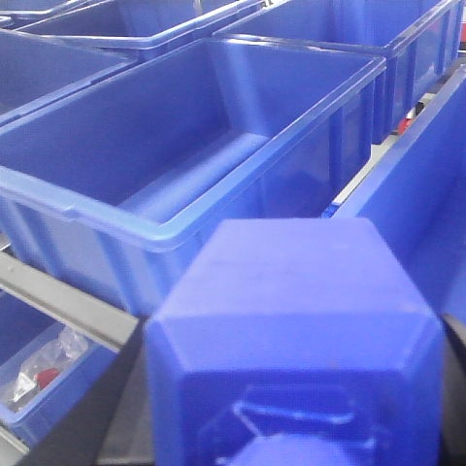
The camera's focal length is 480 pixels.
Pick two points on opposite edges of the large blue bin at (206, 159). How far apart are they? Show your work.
Actual size ≈ 52.1 cm
Endpoints: (13, 248), (373, 83)
Size in pixels = √((373 - 13)² + (248 - 83)²) = 396 px
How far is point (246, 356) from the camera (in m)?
0.066
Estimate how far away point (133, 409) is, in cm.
7.9
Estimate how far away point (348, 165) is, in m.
0.709
